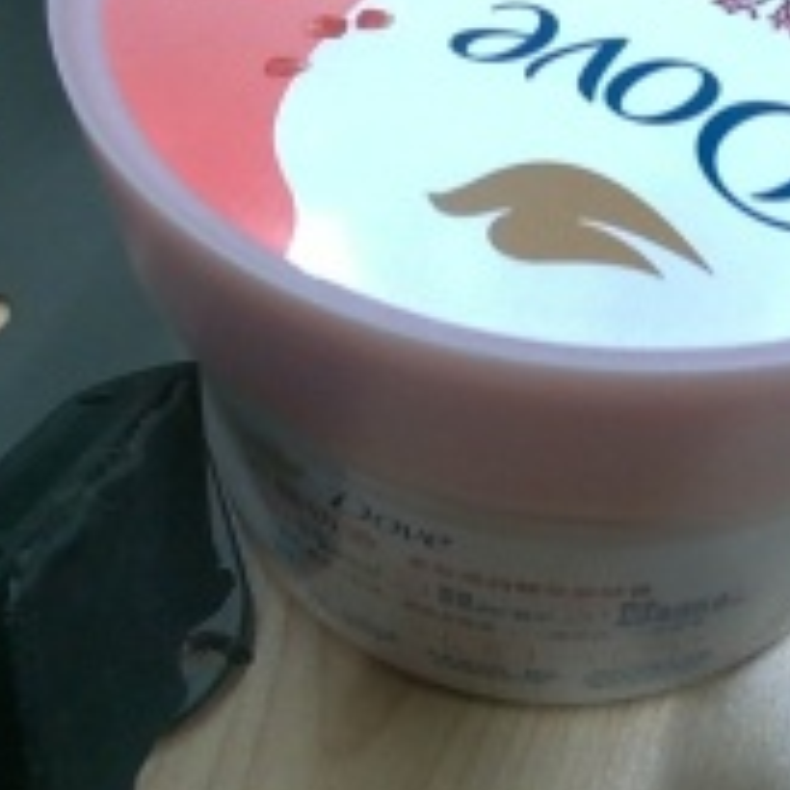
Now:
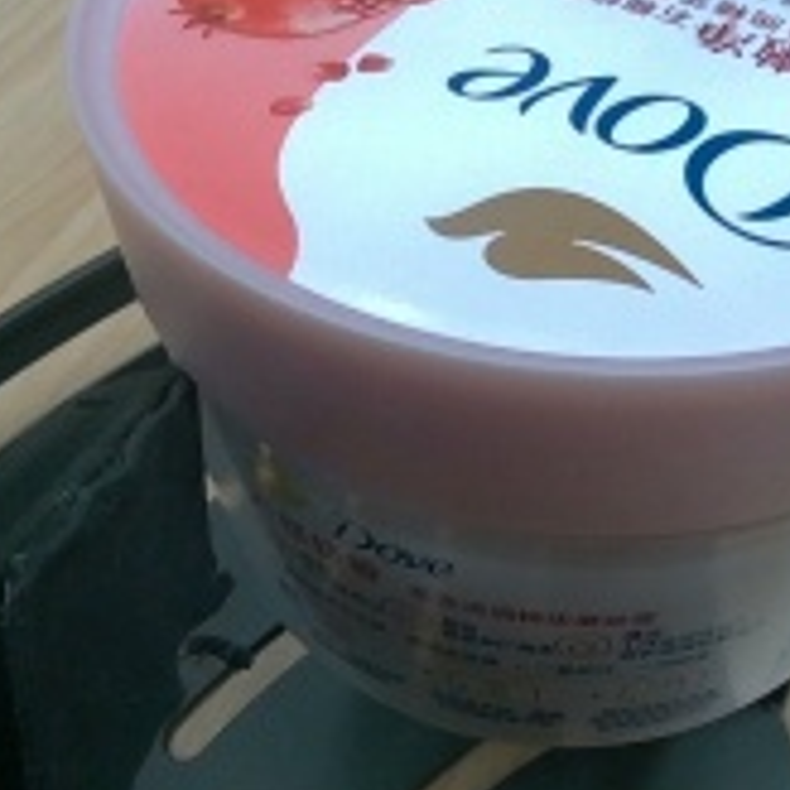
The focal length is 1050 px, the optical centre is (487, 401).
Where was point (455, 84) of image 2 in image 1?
moved
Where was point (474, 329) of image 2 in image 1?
moved
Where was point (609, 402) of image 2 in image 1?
moved
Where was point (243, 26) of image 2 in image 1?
moved
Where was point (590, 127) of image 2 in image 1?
moved
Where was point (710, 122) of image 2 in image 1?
moved
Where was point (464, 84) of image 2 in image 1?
moved
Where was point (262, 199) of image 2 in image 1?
moved
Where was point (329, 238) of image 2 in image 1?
moved
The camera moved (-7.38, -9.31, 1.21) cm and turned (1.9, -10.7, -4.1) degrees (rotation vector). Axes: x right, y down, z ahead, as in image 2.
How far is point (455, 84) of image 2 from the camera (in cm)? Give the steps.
Same point in image 1: it moved, so can't triangulate
Depth by eye ≈ 8.2 cm
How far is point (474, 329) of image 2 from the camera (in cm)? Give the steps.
Same point in image 1: it moved, so can't triangulate
Depth by eye ≈ 6.8 cm
